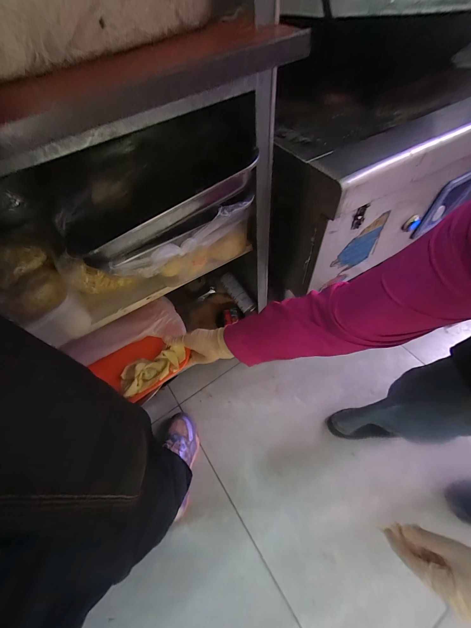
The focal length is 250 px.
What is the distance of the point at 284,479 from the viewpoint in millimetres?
735

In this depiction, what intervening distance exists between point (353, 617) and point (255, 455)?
1.281 feet

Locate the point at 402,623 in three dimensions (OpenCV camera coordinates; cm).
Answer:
(38.1, 70.7, 56.5)

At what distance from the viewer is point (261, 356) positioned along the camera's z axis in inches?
17.11

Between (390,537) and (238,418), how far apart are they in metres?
0.520

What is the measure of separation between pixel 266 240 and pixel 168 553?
0.848m

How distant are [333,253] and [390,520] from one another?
0.736 metres

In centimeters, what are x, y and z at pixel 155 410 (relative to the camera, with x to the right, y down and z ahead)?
(-27.7, 33.5, 85.5)

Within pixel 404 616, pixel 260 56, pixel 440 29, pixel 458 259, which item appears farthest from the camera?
pixel 404 616

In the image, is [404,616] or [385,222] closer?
[385,222]

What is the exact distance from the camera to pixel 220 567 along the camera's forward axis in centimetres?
64.4

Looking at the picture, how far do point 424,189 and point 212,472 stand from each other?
0.874m

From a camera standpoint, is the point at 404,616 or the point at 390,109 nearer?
the point at 390,109

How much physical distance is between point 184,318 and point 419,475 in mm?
833

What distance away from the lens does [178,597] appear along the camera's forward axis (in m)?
0.626

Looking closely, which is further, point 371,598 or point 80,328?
point 371,598

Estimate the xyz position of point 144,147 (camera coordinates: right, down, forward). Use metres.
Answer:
(-0.150, -0.275, 0.407)

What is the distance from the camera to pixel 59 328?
45.0 centimetres

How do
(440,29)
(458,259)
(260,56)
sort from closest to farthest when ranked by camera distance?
(458,259), (260,56), (440,29)

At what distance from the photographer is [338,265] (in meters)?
0.538

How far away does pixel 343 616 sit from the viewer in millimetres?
578

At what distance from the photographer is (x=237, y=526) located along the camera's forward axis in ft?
2.235

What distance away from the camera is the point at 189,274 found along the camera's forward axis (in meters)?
0.521
